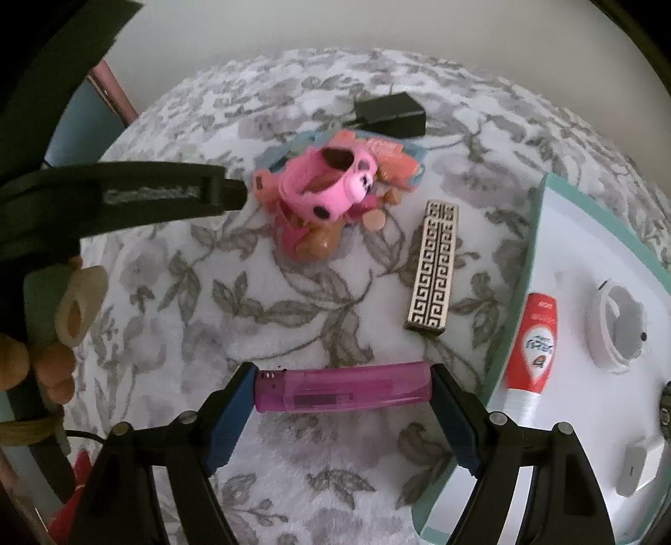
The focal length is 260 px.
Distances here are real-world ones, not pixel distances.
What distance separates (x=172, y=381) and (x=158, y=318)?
0.052 m

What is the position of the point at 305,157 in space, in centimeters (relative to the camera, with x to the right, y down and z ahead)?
(-2.0, -8.3, 13.8)

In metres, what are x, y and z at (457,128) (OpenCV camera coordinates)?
(0.109, -0.155, 0.185)

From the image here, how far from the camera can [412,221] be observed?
6.29 inches

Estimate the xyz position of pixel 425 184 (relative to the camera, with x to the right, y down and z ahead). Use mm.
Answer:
(62, -81, 169)

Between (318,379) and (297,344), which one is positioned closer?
(318,379)

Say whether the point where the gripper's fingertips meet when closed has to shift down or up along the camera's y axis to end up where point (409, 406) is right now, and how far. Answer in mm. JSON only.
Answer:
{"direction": "down", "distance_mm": 22}

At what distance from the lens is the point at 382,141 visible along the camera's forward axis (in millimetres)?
163

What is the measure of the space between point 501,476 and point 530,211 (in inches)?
7.21

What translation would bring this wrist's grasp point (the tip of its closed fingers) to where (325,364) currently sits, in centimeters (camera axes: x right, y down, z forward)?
(-0.9, 0.1, 0.9)

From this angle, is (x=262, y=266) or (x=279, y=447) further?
(x=262, y=266)

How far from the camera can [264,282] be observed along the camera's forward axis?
16.1 centimetres

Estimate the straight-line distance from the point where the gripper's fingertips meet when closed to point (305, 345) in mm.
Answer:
26

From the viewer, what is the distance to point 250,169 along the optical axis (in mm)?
202

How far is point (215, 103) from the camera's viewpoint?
11.36 inches

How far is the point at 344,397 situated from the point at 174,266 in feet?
0.558

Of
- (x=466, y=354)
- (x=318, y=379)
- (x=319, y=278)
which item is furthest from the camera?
(x=319, y=278)

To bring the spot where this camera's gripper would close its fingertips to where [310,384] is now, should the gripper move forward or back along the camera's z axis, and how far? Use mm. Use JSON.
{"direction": "back", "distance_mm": 24}

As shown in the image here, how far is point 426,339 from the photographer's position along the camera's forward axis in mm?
134

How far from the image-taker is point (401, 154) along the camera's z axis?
0.154m

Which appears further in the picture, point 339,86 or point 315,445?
point 339,86

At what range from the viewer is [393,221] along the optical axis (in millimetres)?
162

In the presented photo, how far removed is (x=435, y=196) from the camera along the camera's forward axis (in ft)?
0.539

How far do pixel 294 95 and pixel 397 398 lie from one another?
338 mm

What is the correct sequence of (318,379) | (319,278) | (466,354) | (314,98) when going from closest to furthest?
(318,379)
(466,354)
(319,278)
(314,98)

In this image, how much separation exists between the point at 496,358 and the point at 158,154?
44.5 centimetres

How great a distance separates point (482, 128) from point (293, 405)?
0.880 ft
